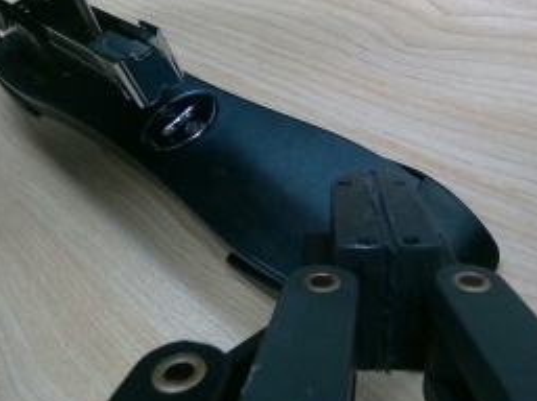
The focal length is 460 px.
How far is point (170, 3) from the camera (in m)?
0.243
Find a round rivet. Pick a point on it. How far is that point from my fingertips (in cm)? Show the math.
Where the fingertips would meet: at (365, 205), depth ≈ 11.2 cm
Round rivet: at (180, 122), depth ≈ 15.3 cm
Forward = object depth - fingertip depth = 15.3 - 11.2 = 4.1 cm
Right of the fingertips ≈ -5.9 cm
Down from the fingertips ≈ -2.6 cm
Total distance = √(forward² + right² + down²) = √(4.1² + (-5.9)² + (-2.6)²) = 7.6 cm
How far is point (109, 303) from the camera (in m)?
0.134
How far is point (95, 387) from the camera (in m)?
0.119
